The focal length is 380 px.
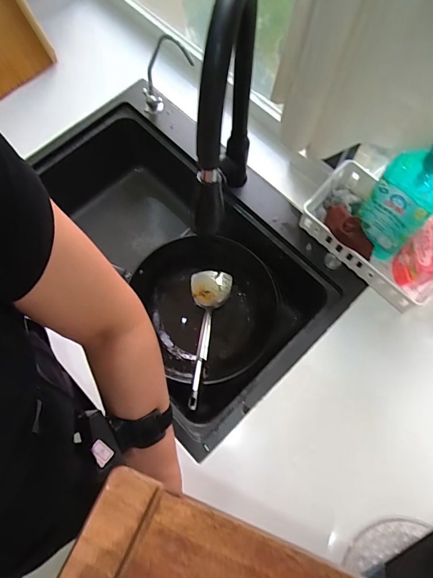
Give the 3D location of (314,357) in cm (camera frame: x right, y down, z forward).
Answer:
(16.9, 11.8, 65.2)

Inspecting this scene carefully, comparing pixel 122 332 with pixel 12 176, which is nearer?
pixel 12 176

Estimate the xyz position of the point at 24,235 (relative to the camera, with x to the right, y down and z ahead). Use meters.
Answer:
(-0.133, -0.037, 0.263)

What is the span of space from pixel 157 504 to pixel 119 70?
113.6 cm

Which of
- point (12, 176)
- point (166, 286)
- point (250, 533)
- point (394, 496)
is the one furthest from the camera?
point (166, 286)

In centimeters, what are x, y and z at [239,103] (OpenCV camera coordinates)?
(3.8, -30.1, 61.1)

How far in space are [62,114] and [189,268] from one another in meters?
0.684

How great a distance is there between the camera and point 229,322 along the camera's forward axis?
857 mm

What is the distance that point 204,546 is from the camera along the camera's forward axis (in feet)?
1.037

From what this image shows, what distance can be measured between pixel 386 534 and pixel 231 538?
0.366m

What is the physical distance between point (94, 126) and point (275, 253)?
516 millimetres

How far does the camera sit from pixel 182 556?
12.22 inches

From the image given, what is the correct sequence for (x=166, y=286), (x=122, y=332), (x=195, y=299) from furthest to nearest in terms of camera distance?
(x=195, y=299) > (x=166, y=286) > (x=122, y=332)

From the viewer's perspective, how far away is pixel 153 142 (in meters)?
0.881

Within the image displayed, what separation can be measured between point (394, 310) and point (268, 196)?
33.2 centimetres

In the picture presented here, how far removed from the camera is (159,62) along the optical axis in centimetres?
101.7

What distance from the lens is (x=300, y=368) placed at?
0.643m

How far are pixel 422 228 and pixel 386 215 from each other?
57 mm

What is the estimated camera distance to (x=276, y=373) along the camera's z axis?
651 millimetres

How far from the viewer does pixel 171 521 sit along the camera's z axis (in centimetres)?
31.3

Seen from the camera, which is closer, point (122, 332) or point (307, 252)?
point (122, 332)

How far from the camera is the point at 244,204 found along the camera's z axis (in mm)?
779

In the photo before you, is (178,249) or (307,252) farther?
(178,249)
